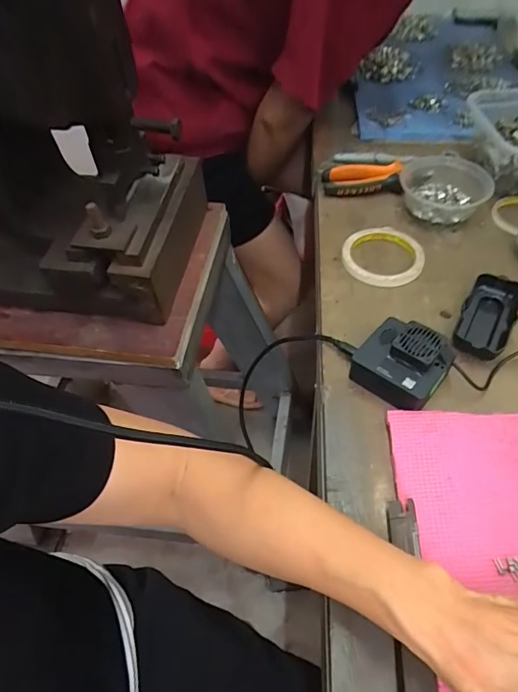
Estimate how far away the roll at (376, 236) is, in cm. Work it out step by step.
Endpoints: (341, 257), (425, 257)
Physical size ≈ 10.2 cm
Apparent size = 425 − 341 = 84 px
Focal length ≈ 440 px
Depth = focal length × physical size / apparent size = 440 × 10.2 / 84 = 53.4 cm
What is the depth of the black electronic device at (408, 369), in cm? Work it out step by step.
Endpoints: (366, 339), (440, 385)
Physical size ≈ 8.4 cm
Apparent size = √((440 − 366)² + (385 − 339)²) = 87 px
Depth = focal length × physical size / apparent size = 440 × 8.4 / 87 = 42.5 cm
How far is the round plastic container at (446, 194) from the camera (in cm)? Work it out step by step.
Endpoints: (402, 190), (494, 190)
Physical size ≈ 12.4 cm
Apparent size = 494 − 402 = 92 px
Depth = focal length × physical size / apparent size = 440 × 12.4 / 92 = 59.3 cm
